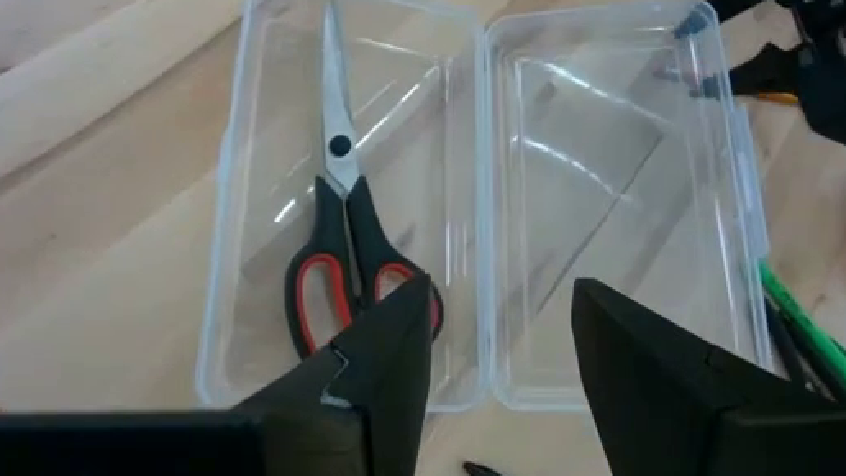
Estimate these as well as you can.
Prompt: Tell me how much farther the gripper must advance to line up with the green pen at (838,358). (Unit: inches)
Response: Still 8.6in.

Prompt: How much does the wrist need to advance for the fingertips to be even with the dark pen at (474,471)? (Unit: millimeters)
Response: 104mm or so.

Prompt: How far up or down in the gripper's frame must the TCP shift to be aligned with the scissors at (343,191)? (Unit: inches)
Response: You'd move 1.1in down.

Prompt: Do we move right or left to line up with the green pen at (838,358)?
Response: The green pen at (838,358)? right.

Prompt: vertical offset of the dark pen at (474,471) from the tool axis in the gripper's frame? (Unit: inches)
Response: It's 6.1in down in the gripper's frame.

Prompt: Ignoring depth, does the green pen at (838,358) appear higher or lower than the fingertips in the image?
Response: The green pen at (838,358) is lower in the image.

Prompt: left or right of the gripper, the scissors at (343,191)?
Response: Left.

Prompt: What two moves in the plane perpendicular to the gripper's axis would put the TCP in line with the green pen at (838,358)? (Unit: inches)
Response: Shift 10.3in to the right and 6.8in down.

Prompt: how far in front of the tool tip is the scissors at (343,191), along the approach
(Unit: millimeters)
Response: 158mm more.

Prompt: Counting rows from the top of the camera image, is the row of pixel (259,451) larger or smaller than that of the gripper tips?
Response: The row number is larger for pixel (259,451).

